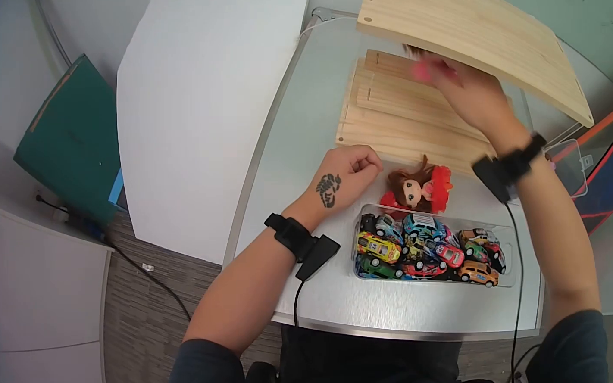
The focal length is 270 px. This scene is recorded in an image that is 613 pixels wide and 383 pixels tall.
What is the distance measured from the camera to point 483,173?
0.29 metres

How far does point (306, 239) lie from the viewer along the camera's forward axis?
1.141 ft

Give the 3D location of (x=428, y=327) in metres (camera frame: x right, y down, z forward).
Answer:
(0.181, 0.212, 0.337)

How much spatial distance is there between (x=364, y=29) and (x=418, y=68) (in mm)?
169

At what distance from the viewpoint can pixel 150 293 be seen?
3.181 feet

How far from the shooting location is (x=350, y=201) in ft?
1.14

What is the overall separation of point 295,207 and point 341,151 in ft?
0.32

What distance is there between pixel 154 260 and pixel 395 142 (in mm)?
1091

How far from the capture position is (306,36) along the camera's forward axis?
0.53 m

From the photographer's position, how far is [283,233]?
0.33 metres

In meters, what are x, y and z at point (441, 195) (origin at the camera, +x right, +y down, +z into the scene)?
(0.199, 0.005, 0.356)

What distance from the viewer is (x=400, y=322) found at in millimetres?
346

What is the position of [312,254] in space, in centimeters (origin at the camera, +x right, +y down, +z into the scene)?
(0.6, 8.4, 34.5)

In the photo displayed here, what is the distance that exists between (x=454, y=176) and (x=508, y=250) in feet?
0.53

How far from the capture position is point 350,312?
35.3 cm

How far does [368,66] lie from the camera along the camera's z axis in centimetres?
38.7
